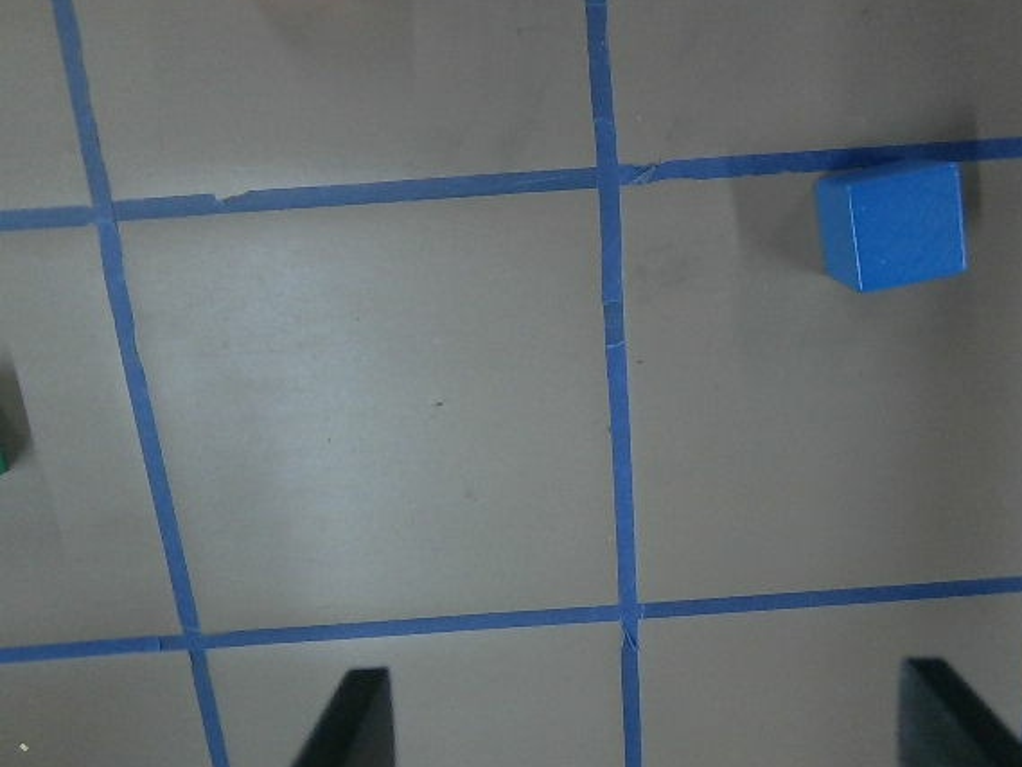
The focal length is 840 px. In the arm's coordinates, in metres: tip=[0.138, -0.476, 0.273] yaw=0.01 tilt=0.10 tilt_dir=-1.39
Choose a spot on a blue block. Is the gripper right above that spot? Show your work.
Blue block: pixel (891, 227)
Going straight down, the gripper lands at: (593, 380)
Error right in the picture: about 0.129 m
Error up in the picture: about 0.077 m
Picture right, in the arm's axes = (cos(yaw), sin(yaw)) = (cos(0.01), sin(0.01)) = (1.000, 0.010)
Picture up, in the arm's axes = (-sin(yaw), cos(yaw)) = (-0.010, 1.000)
Move = error right * picture right + error up * picture up = 0.129 * (1.000, 0.010) + 0.077 * (-0.010, 1.000) = (0.128, 0.078) m
New position = tip + move = (0.138, -0.476) + (0.128, 0.078) = (0.266, -0.398) m
Length of the move = sqrt(0.128^2 + 0.078^2) = 0.150 m
Lined up (within 0.02 m)? 0.150 >= 0.02, so no
